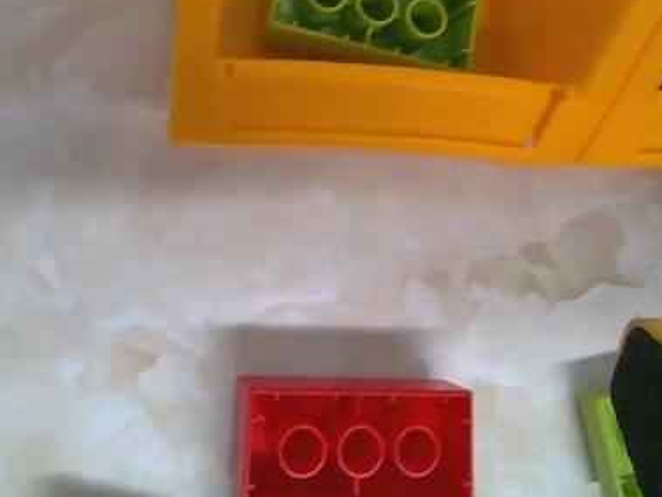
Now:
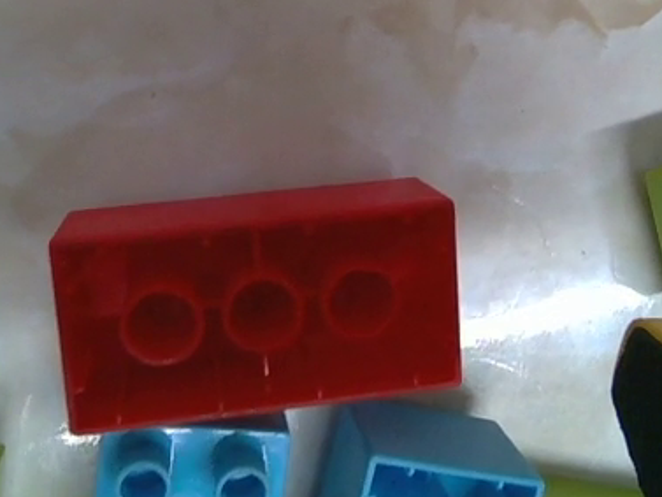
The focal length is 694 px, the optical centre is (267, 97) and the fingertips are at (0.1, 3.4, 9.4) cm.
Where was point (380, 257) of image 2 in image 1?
[429, 423]
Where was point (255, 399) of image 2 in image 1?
out of view
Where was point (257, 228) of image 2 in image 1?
[362, 395]
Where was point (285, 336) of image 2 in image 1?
[372, 468]
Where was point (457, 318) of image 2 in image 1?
[471, 470]
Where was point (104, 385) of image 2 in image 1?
[263, 487]
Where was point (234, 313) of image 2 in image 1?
[343, 449]
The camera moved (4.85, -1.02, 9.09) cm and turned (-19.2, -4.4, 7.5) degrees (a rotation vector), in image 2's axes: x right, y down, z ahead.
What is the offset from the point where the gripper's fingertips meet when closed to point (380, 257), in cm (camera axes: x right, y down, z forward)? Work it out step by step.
In image 1: (429, 423)
Lens distortion: small
Without the rotation = (429, 423) rotated by (19.2, 4.4, -7.5) degrees = (494, 149)
Disparity in x = 494 - 380 = 114 px
Pixels from centre = 494 - 267 = 227 px
Depth = (focal length * move right - pixels from centre * move ahead) / disparity = (694 * 4.85 - 227 * 9.09) / 114 = (3365.9 - 2063.43) / 114 = 1302.47 / 114 = 11.4 cm
Right of the camera = (x - centre x) * depth / focal length = (380 - 267) * 11.4 / 694 = 1.9 cm
Down from the camera = (y - centre y) * depth / focal length = (257 - 97) * 11.4 / 694 = 2.6 cm
From the fingertips = (right, down, depth) - fingertips = (1.9, 2.6, 11.4) - (0.1, 3.4, 9.4) = (1.8, -0.8, 2.0) cm
If I closed now, would that point be between the fingertips? no
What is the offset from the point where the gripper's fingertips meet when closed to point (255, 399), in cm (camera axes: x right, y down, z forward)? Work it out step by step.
In image 1: out of view, so can't triangulate
Depth by eye ~ 11.1 cm
Right of the camera = (x - centre x) * depth / focal length = (255 - 267) * 11.1 / 694 = -0.2 cm
Down from the camera = (y - centre y) * depth / focal length = (399 - 97) * 11.1 / 694 = 4.8 cm
From the fingertips = (right, down, depth) - fingertips = (-0.2, 4.8, 11.1) - (0.1, 3.4, 9.4) = (-0.3, 1.4, 1.7) cm
If I closed now, would that point be between the fingertips? no
